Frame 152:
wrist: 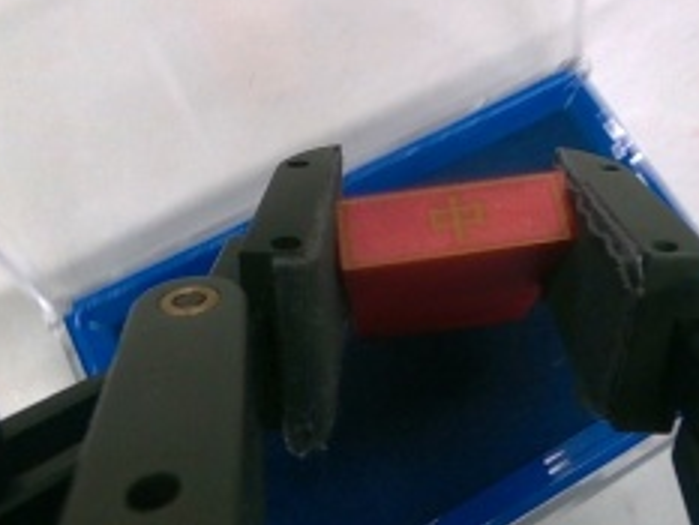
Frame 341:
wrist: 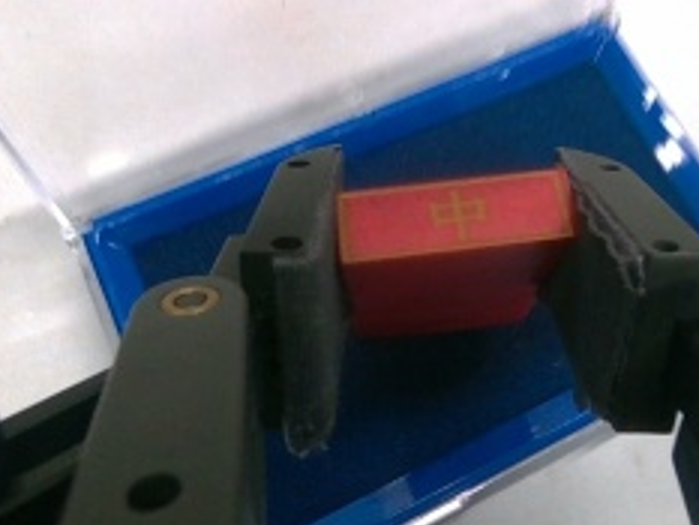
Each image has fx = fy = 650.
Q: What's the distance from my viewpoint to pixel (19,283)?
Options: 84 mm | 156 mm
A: 156 mm
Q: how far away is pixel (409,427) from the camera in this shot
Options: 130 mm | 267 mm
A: 130 mm
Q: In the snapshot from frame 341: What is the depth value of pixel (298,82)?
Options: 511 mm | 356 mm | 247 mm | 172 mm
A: 172 mm
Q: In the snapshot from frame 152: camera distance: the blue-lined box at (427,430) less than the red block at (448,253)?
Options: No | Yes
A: No
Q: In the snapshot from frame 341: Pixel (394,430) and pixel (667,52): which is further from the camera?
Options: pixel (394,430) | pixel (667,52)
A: pixel (667,52)
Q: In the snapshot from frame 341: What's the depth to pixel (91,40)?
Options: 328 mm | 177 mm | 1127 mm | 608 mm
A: 177 mm
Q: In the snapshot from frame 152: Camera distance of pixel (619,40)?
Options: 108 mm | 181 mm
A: 181 mm
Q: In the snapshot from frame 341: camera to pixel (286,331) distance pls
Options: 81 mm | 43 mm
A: 81 mm
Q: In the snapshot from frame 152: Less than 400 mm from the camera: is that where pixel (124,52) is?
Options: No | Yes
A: Yes
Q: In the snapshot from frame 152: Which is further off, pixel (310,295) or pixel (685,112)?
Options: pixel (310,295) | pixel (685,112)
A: pixel (685,112)
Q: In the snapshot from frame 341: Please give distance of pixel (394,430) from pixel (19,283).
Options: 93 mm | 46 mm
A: 93 mm
